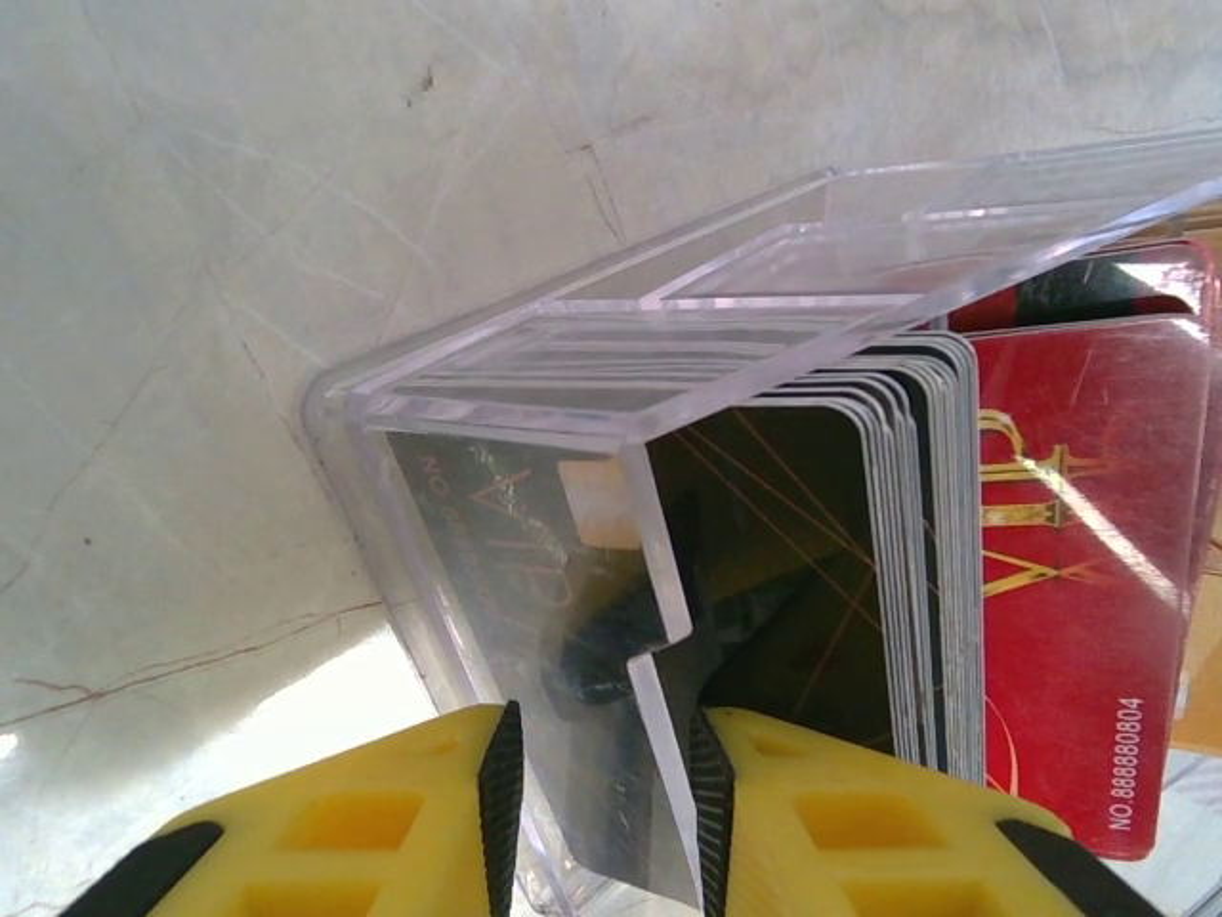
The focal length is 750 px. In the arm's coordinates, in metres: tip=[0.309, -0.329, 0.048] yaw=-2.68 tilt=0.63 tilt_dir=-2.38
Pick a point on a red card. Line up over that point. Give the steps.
Red card: at (1079, 574)
Going straight down, the gripper lands at: (606, 744)
Error right in the picture ≈ 0.050 m
Error up in the picture ≈ 0.021 m
Picture right, in the arm's axes = (cos(yaw), sin(yaw)) = (cos(-2.68), sin(-2.68)) = (-0.895, -0.445)
Picture up, in the arm's axes = (-sin(yaw), cos(yaw)) = (0.445, -0.895)
Move = error right × picture right + error up × picture up = 0.050 × (-0.895, -0.445) + 0.021 × (0.445, -0.895) = (-0.035, -0.041) m
New position = tip + move = (0.309, -0.329) + (-0.035, -0.041) = (0.274, -0.370) m
Length of the move = √((-0.035)² + (-0.041)²) = 0.054 m
Lined up before moving (within 0.02 m)? 0.054 ≥ 0.02, so no
